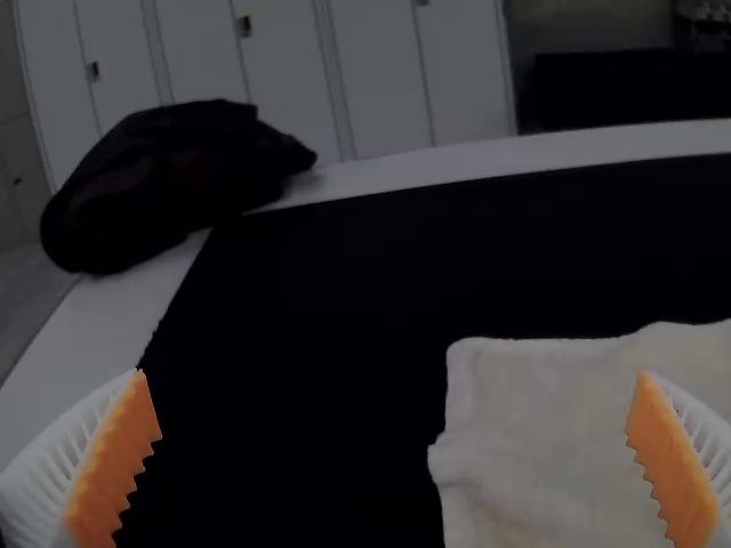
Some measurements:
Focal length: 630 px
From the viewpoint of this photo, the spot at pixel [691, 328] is 18.0 inches away.
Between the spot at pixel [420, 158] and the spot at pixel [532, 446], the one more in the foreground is the spot at pixel [532, 446].
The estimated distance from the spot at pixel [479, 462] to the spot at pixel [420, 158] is 29.5 inches.
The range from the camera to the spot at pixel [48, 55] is 88.7 inches.
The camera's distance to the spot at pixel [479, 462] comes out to 13.7 inches.
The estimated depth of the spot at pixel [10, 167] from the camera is 136.8 inches.
